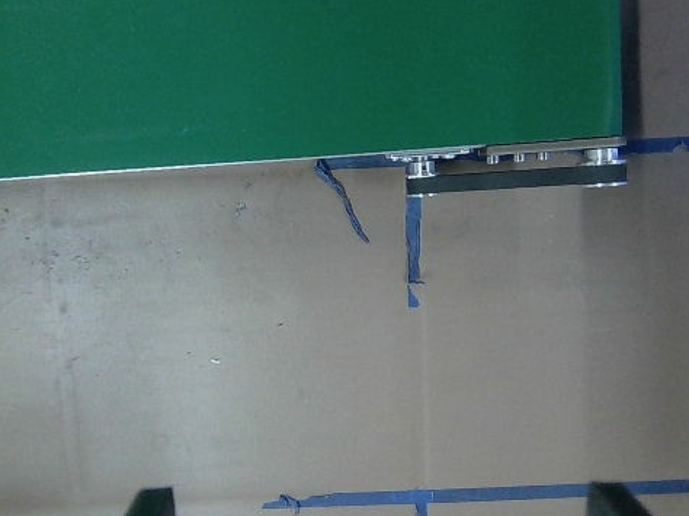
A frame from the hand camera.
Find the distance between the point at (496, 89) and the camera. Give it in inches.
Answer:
Estimated at 14.9 inches.
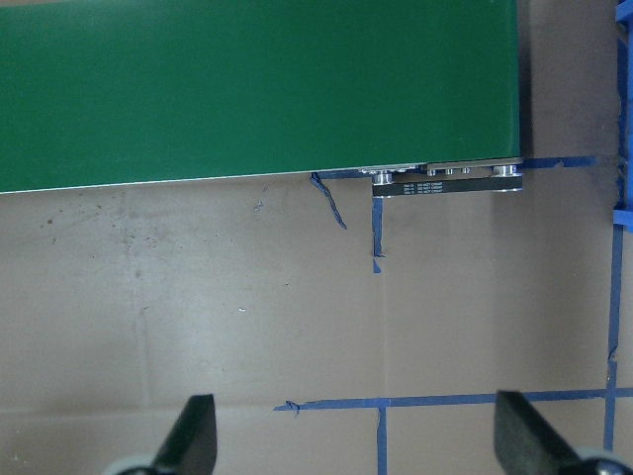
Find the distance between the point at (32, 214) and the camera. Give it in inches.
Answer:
Estimated at 18.2 inches.
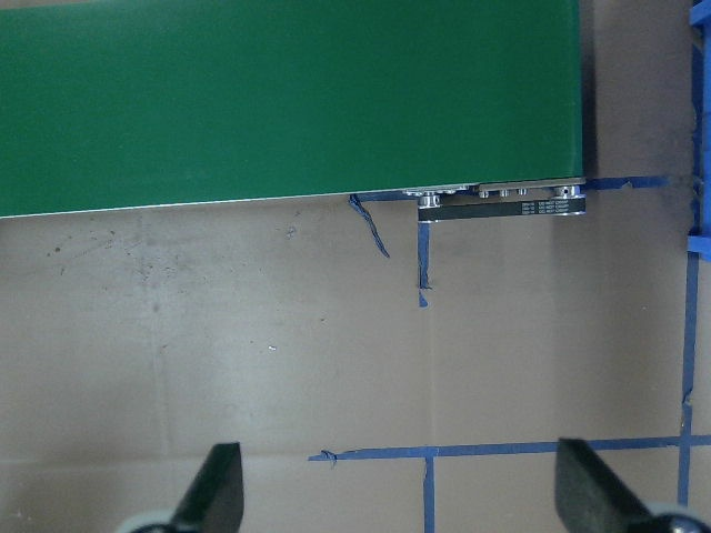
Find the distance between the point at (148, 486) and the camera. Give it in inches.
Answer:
Estimated at 19.4 inches.
